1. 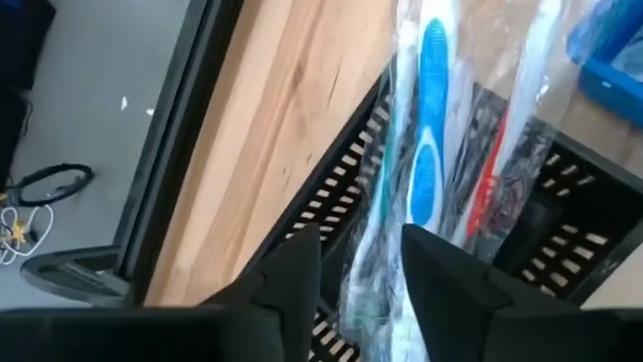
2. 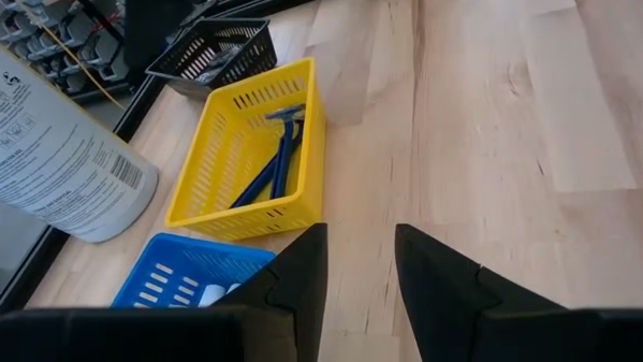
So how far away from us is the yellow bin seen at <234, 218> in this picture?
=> 24.1 cm
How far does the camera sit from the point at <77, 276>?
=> 35.3 cm
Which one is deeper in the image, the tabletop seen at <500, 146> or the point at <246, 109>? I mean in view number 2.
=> the point at <246, 109>
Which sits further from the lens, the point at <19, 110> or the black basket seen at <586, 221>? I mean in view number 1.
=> the point at <19, 110>
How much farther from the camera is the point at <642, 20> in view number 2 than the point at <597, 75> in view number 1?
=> 13.8 cm
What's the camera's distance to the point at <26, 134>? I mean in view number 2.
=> 28.1 cm
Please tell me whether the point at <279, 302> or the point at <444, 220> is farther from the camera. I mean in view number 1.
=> the point at <444, 220>
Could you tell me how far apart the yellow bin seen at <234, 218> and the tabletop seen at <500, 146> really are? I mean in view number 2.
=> 19.5 cm
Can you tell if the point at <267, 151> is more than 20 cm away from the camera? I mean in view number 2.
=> yep
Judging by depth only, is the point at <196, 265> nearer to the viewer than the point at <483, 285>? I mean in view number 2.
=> nope
